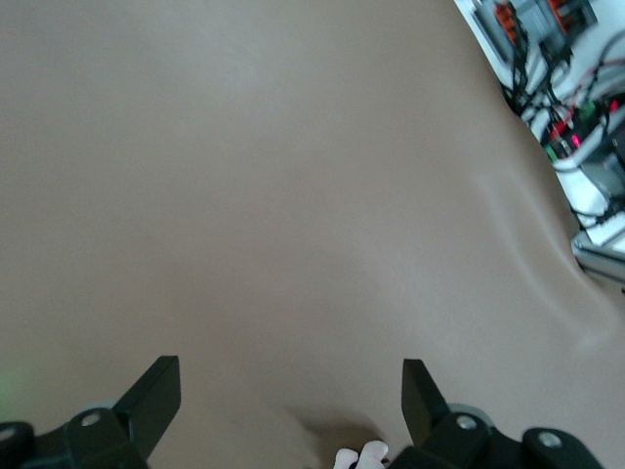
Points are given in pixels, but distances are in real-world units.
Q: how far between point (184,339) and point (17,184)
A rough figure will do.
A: Straight-line distance, point (184,339) to point (17,184): 33 centimeters.
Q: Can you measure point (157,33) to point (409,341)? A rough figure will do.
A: The real-world distance between point (157,33) and point (409,341) is approximately 59 centimeters.
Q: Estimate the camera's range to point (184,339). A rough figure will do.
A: The distance between the lens and point (184,339) is 60 centimeters.
